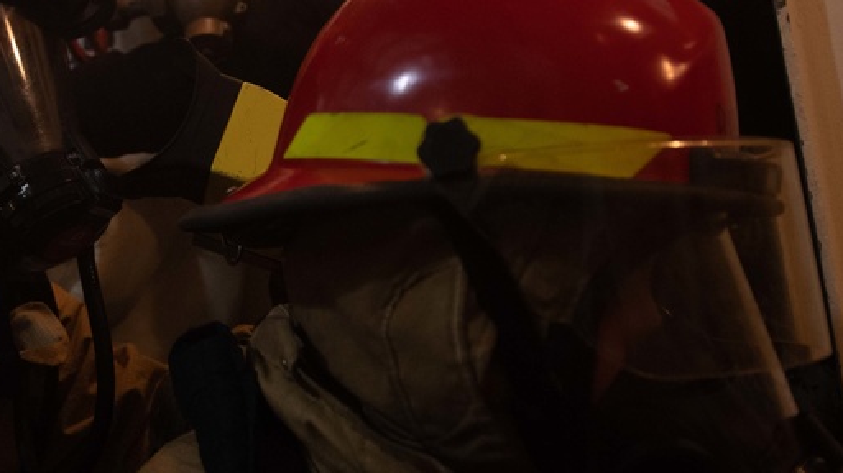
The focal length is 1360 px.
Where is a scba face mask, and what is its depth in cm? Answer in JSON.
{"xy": [12, 120], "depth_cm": 101.6}
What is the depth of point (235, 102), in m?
1.212
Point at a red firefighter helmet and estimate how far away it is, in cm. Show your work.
Location: (493, 74)
Endpoints: (183, 222), (720, 25)
Size in the image = sqrt((720 - 183)^2 + (222 - 25)^2) = 572 px
Real size: about 34.3 cm
Depth = focal length * real size / size in the image = 1360 * 34.3 / 572 = 81.6 cm
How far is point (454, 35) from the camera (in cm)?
81.6
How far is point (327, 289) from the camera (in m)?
0.845
